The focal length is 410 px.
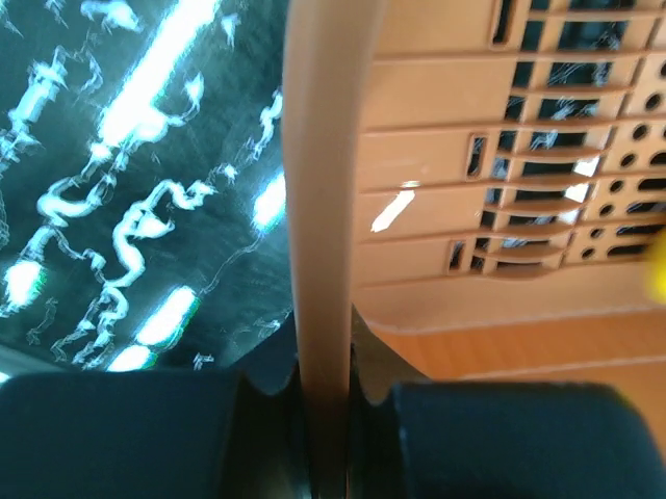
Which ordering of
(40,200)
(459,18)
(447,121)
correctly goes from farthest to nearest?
(40,200), (447,121), (459,18)

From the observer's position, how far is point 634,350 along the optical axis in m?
0.250

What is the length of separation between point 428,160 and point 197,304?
7.05 inches

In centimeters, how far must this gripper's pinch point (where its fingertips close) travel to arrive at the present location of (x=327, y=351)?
7.4

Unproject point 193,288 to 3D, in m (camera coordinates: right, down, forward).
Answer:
(-0.095, 0.024, 0.271)

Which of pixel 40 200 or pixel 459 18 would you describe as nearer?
pixel 459 18

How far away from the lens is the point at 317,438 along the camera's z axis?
8.4 centimetres

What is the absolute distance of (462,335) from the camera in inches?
10.20

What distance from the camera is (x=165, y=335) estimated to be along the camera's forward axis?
0.958 feet

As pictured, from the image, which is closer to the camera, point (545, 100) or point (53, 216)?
point (545, 100)

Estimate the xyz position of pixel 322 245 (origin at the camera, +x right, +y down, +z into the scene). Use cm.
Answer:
(-0.2, -0.1, 6.6)

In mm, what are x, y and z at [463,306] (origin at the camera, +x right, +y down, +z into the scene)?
(82, 34, 257)

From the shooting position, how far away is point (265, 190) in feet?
0.774

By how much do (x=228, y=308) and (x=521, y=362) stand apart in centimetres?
19.4

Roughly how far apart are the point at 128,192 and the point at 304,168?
0.663 ft

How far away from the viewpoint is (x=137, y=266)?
256 millimetres

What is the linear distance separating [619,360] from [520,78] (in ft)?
0.585

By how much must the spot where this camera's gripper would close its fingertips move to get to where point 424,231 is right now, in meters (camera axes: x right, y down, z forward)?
(0.052, -0.032, 0.079)

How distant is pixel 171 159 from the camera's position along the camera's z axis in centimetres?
21.9

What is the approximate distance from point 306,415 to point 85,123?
0.198 metres

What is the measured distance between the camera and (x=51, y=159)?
0.697 ft

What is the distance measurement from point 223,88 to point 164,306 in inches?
6.01

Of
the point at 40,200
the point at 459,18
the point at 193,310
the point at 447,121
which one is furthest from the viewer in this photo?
the point at 193,310

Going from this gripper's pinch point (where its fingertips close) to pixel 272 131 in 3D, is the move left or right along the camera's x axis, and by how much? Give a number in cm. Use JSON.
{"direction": "left", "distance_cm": 3.1}

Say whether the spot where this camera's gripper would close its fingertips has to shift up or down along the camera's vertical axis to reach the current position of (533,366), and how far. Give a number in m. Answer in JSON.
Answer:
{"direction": "down", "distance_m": 0.049}

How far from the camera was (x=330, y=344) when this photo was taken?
0.075 meters

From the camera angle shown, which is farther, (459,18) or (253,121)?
(253,121)
